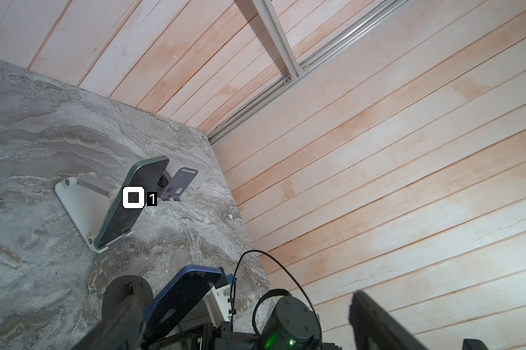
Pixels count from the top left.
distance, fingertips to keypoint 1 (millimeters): 272
